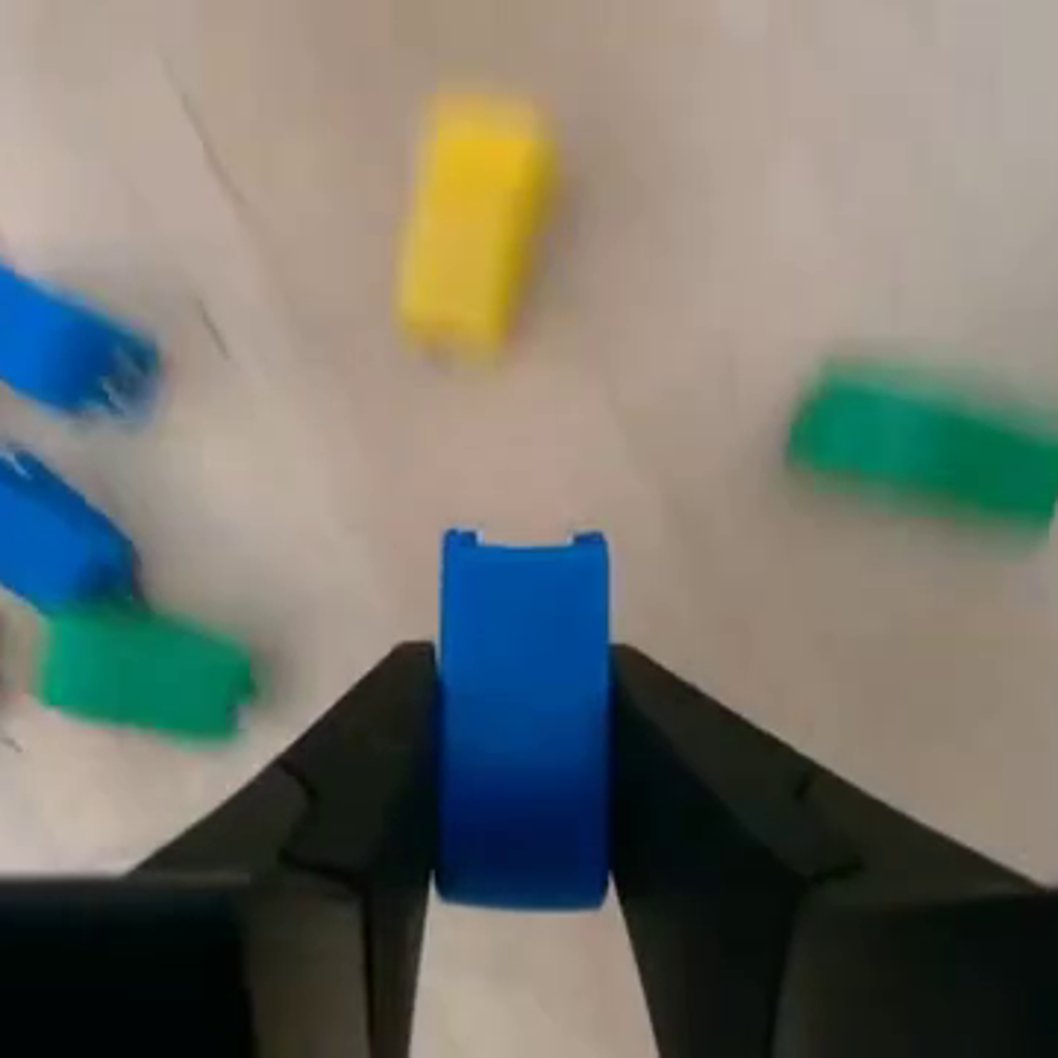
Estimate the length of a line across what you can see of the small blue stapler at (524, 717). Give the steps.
True size: about 3.4 cm
Edge pixels: (524, 548), (524, 906)
Size in the image = 906 - 548 = 358 px
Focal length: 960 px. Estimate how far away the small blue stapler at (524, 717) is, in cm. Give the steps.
Depth = focal length * true size / size in the image = 960 * 3.4 / 358 = 9.1 cm
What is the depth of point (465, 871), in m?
0.089
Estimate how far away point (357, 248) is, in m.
0.176
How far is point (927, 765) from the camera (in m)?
0.156
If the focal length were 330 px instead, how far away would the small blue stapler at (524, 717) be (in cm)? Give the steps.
Depth = focal length * true size / size in the image = 330 * 3.4 / 358 = 3.1 cm
